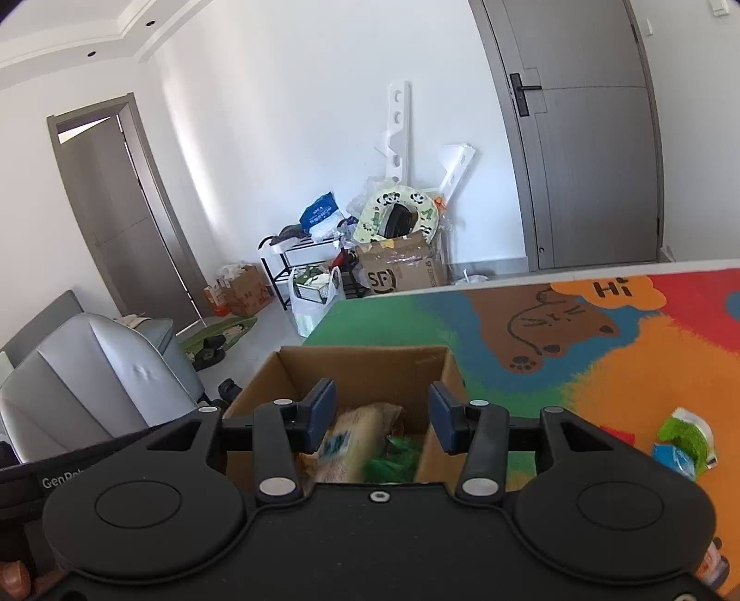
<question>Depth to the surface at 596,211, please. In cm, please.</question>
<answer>153.2 cm</answer>
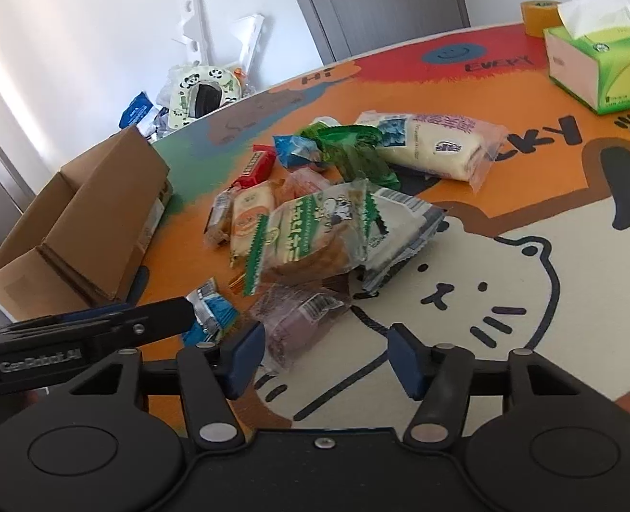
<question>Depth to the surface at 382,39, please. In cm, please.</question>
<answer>165.1 cm</answer>
